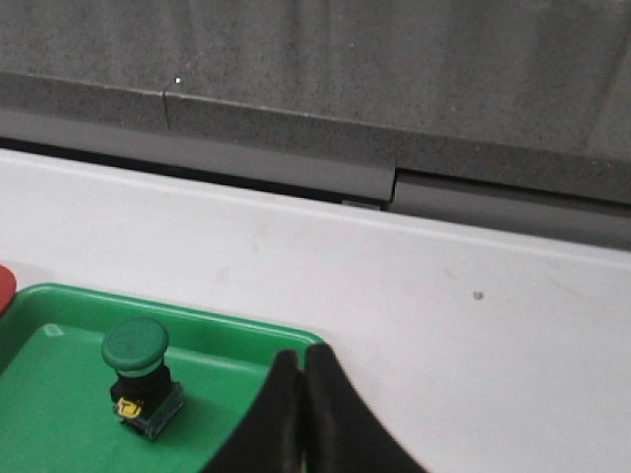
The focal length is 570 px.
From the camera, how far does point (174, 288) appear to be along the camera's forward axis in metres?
0.470

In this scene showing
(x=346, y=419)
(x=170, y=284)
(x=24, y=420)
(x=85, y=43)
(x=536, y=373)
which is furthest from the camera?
(x=85, y=43)

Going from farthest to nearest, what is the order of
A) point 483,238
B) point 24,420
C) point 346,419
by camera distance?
point 483,238, point 24,420, point 346,419

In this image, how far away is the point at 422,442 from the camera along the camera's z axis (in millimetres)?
380

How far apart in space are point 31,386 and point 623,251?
0.512 metres

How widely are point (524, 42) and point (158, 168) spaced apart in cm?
43.7

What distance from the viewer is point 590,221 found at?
1.760 ft

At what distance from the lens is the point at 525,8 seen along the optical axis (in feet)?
2.443

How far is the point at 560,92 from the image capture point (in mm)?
567

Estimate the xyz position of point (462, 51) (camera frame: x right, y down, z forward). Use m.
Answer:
(0.161, -0.203, 0.631)

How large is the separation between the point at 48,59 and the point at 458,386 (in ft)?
1.612

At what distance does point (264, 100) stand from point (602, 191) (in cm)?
30.7

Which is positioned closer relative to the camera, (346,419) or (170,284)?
(346,419)

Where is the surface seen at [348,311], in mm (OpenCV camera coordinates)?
(27, 61, 463)

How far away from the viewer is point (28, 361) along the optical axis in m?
0.405

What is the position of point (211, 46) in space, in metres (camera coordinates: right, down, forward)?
(-0.112, -0.203, 0.606)

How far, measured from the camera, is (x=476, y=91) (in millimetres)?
560

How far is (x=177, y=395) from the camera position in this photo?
0.374m

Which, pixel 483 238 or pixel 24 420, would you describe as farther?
pixel 483 238

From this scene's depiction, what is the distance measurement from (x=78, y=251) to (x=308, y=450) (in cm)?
46.3

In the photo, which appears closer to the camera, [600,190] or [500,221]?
[600,190]

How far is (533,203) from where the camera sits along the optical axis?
537 mm

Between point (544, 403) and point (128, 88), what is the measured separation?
0.441 m
